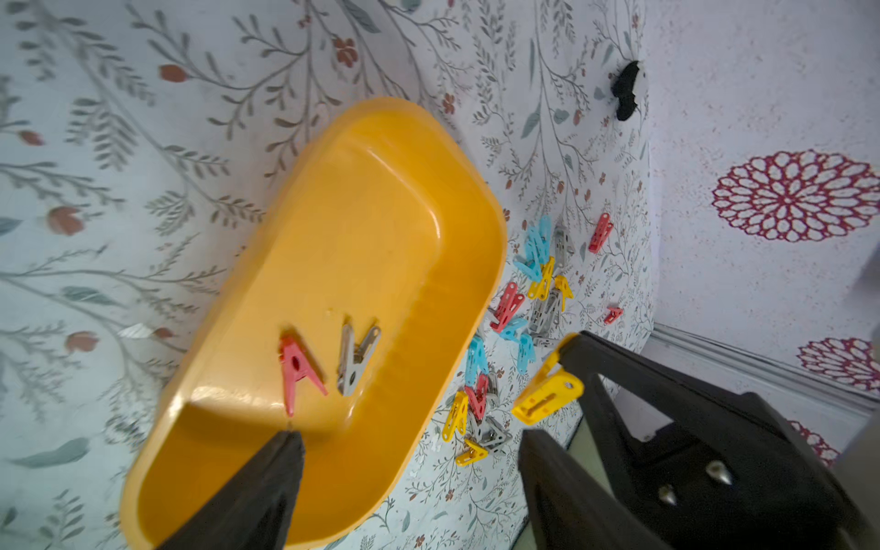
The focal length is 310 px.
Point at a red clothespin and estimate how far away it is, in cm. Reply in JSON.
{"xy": [603, 228], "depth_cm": 46.7}
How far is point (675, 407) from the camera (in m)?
0.11
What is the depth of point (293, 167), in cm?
18.8
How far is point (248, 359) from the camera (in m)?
0.20
